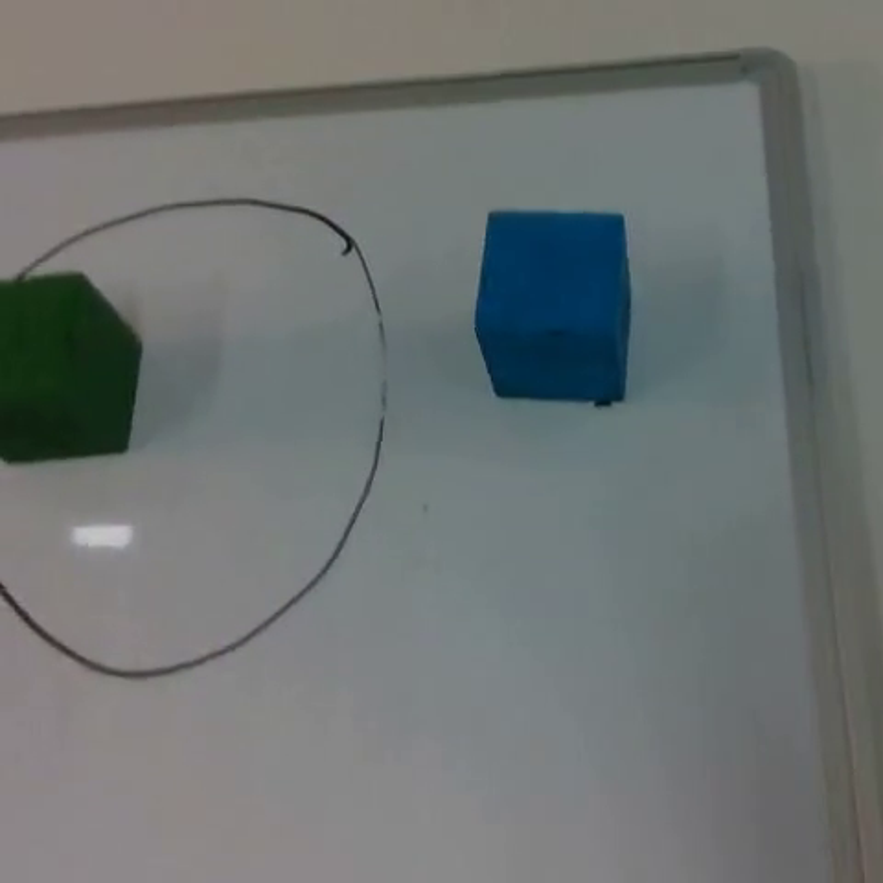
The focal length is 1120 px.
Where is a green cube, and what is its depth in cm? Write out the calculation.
Location: (65, 365)
Edges: (70, 273), (70, 457)
Size in the image = 457 − 273 = 184 px
True size ≈ 6.7 cm
Distance from the camera = focal length × true size ÷ size in the image = 1120 × 6.7 ÷ 184 = 40.8 cm
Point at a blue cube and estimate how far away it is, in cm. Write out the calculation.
Location: (554, 304)
Edges: (552, 212), (552, 400)
Size in the image = 400 − 212 = 188 px
True size ≈ 6.9 cm
Distance from the camera = focal length × true size ÷ size in the image = 1120 × 6.9 ÷ 188 = 41.1 cm
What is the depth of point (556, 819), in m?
0.355
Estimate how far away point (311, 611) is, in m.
0.396
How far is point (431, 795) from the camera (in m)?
0.363
